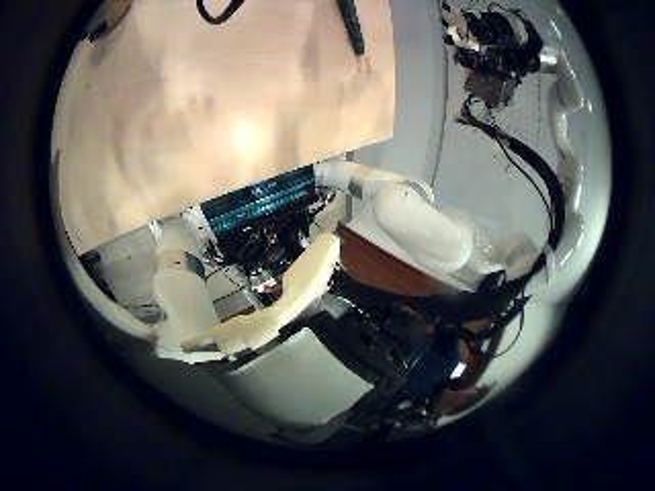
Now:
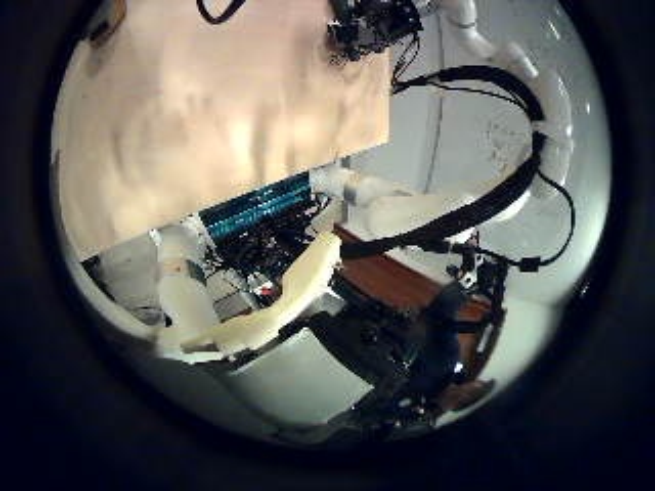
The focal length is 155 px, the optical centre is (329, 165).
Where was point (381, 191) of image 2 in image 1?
[387, 185]
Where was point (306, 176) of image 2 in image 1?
[309, 170]
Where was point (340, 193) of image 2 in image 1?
[346, 186]
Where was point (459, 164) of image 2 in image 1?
[463, 162]
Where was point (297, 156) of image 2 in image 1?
[302, 150]
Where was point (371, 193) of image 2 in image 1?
[376, 187]
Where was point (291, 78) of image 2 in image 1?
[296, 72]
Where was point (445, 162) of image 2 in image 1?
[449, 160]
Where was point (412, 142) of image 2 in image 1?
[416, 139]
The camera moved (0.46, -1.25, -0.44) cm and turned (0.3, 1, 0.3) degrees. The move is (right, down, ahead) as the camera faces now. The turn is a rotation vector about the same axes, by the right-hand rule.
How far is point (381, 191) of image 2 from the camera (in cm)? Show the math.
Same point in image 1: (387, 185)
Lens distortion: small
Corrected for the turn = (387, 185) rotated by (-0.3, -1, -0.3) degrees = (384, 185)
Parallax in y = 185 − 191 = -6 px, too small to triangulate
Estimated depth ≈ 34.7 cm
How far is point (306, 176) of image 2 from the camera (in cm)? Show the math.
Same point in image 1: (309, 170)
Lens distortion: small
Corrected for the turn = (309, 170) rotated by (-0.3, -1, -0.3) degrees = (306, 171)
Parallax in y = 171 − 176 = -5 px, too small to triangulate
Estimated depth ≈ 47.3 cm
